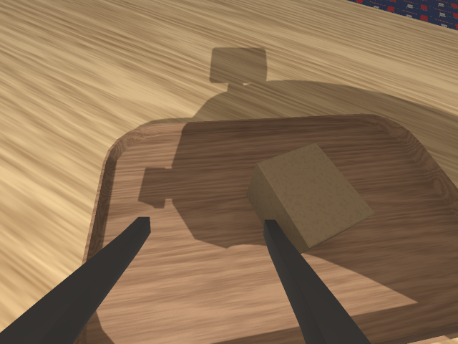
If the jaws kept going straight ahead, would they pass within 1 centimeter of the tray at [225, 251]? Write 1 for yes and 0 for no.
0

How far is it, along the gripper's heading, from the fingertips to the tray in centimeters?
Approximately 1.0 centimeters.

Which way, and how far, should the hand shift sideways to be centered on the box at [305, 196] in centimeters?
Estimate: 6.4 centimeters to the right.

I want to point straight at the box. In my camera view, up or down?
The gripper should go up.

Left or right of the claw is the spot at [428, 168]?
I'd say right.

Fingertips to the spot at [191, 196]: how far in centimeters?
4.7 centimeters, roughly.

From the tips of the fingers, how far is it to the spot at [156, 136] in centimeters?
That's about 12.2 centimeters.

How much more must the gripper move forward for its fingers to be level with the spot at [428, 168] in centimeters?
7.4 centimeters or so.

